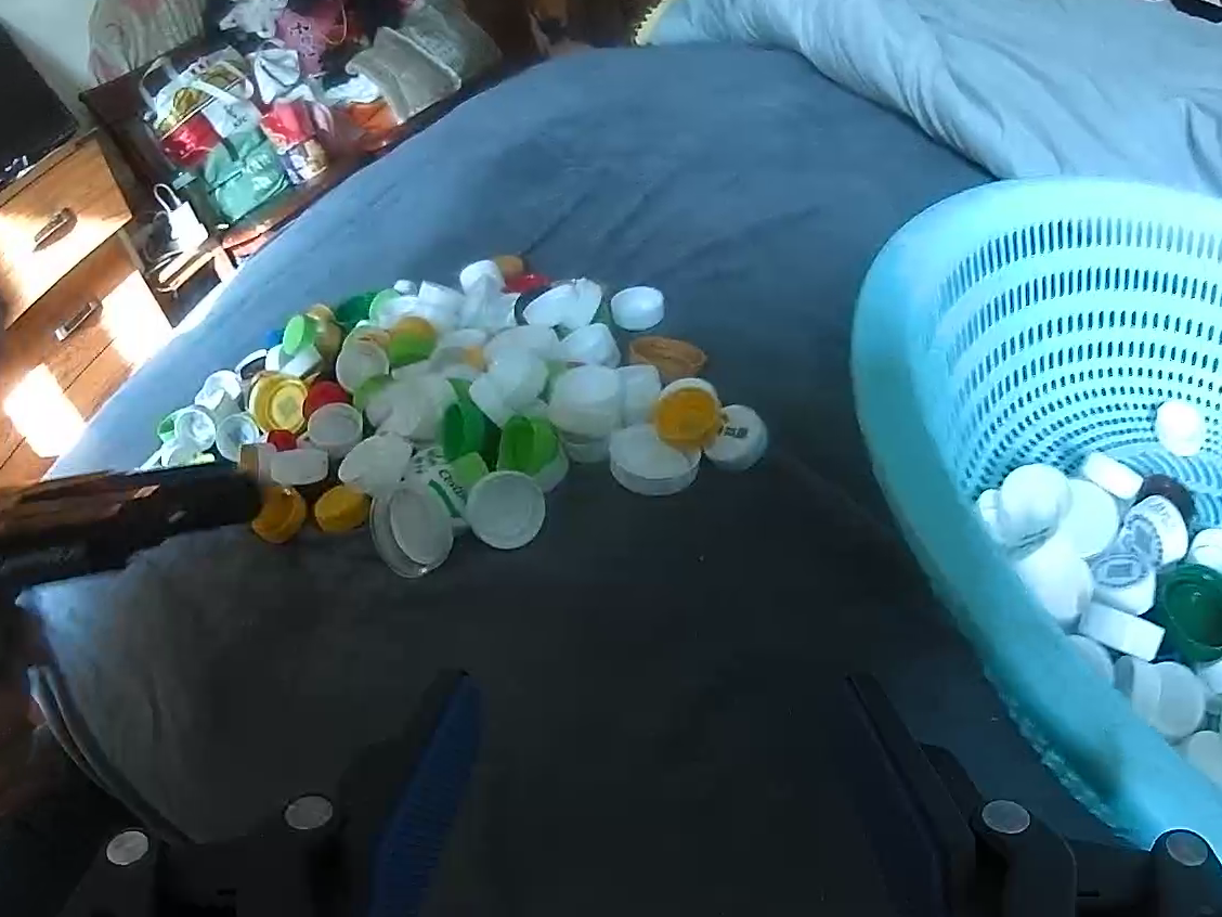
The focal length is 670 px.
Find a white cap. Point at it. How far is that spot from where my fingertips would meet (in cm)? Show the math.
Where the fingertips would meet: pixel (655, 694), depth ≈ 12.9 cm
White cap: pixel (503, 508), depth ≈ 27.9 cm
Ahead = object depth - fingertip depth = 27.9 - 12.9 = 15.0 cm
Right of the fingertips ≈ -6.4 cm
Down from the fingertips ≈ -3.7 cm
Distance = sqrt(ahead^2 + right^2 + down^2) = sqrt(15.0^2 + (-6.4)^2 + (-3.7)^2) = 16.7 cm
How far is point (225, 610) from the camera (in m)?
0.28
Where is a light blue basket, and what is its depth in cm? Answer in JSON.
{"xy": [1032, 318], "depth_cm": 26.4}
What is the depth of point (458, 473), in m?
0.29
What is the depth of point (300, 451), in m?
0.32
